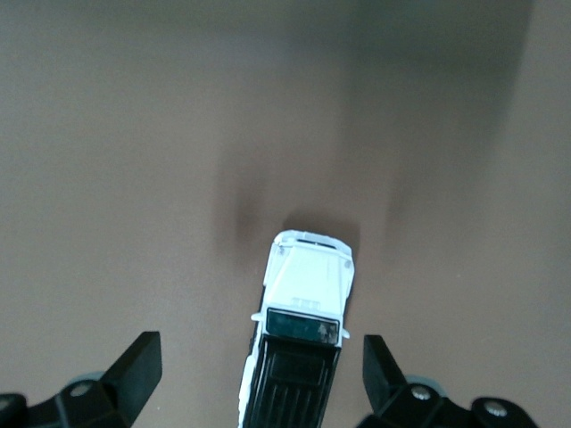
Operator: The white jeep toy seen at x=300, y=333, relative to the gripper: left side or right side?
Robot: Right
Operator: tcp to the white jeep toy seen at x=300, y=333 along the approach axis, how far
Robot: 22 millimetres
